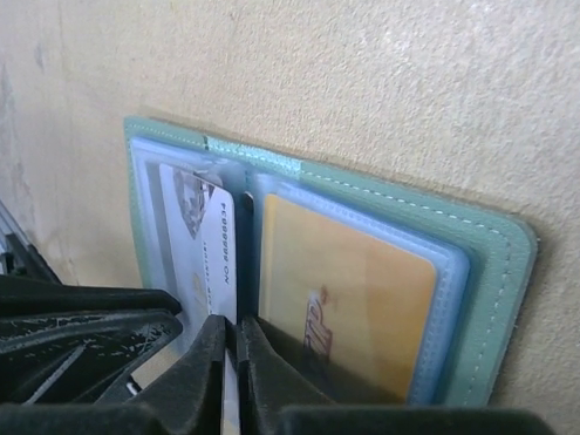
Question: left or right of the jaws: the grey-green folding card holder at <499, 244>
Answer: Right.

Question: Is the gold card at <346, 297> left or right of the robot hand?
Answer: Right.

